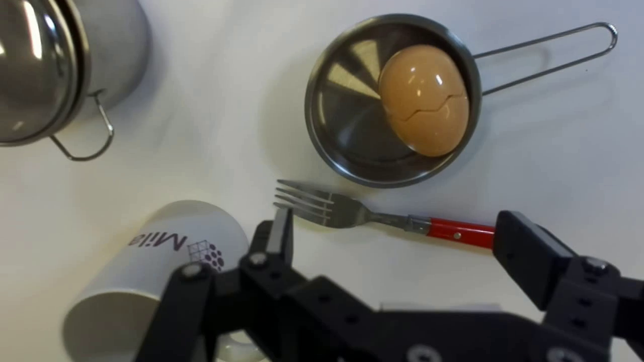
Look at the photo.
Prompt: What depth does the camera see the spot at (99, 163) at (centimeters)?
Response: 26.4 cm

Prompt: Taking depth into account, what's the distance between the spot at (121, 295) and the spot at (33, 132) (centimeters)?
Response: 9.6 cm

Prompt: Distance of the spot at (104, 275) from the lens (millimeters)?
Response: 196 mm

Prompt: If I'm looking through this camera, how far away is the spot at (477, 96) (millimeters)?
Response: 203 mm

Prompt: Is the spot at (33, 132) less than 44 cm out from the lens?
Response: yep

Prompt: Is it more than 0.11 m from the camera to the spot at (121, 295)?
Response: yep

